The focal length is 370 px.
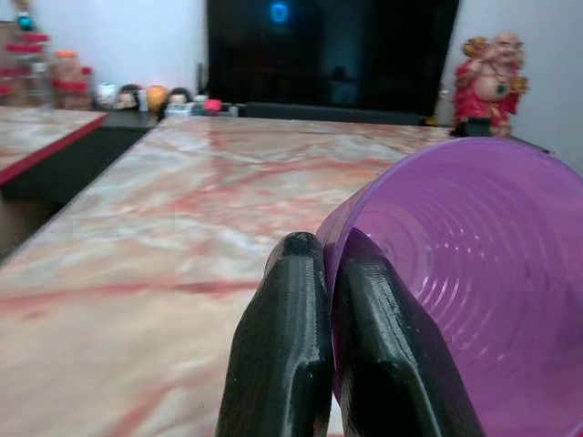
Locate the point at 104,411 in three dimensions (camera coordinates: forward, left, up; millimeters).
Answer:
(236, 122, -125)

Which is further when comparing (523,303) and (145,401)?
(145,401)

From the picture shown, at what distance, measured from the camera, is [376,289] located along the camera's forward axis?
0.066m

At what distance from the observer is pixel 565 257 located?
11.3 centimetres

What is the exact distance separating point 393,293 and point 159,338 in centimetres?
27.0

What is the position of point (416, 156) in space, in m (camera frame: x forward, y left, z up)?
(0.096, -0.032, 0.016)

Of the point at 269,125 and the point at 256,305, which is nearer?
the point at 256,305

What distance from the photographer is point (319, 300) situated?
64 mm

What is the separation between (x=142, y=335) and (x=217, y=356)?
65 millimetres

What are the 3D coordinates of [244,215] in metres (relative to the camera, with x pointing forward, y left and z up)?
(0.485, 0.064, 0.003)

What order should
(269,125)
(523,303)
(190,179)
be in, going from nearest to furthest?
1. (523,303)
2. (190,179)
3. (269,125)

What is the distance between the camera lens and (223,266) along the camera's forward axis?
1.247 feet

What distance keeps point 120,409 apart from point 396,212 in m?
0.218

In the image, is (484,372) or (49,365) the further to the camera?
(49,365)

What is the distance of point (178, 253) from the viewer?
396 millimetres

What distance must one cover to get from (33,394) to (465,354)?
0.269m

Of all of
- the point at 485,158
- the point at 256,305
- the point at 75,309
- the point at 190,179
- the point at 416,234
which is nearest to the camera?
the point at 256,305

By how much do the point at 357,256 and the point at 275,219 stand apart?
0.402 meters

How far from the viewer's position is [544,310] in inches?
4.60

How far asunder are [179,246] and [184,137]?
0.463 m

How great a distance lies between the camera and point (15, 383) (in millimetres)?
250

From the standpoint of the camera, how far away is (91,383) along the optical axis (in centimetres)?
25.3

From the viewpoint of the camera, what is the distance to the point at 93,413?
23.4 cm
